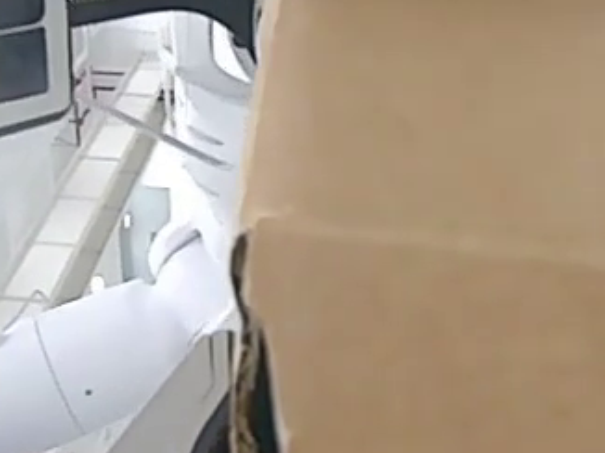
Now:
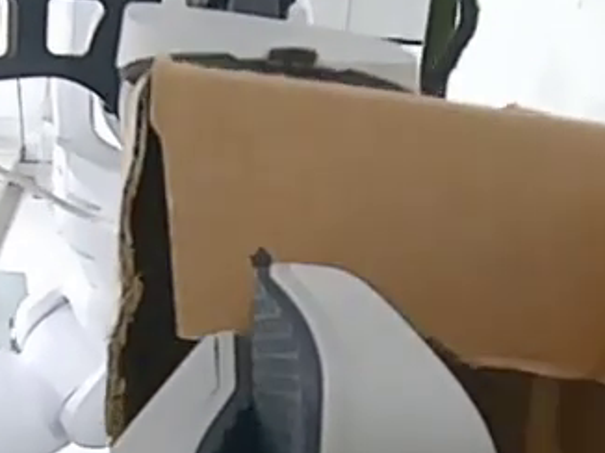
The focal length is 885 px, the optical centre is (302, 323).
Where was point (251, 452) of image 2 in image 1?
moved
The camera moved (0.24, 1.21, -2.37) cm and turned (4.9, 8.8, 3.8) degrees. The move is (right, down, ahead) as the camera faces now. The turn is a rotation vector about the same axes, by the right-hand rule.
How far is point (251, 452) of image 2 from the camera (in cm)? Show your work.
Match in image 1: it moved, so can't triangulate
Estimated depth ≈ 11.3 cm
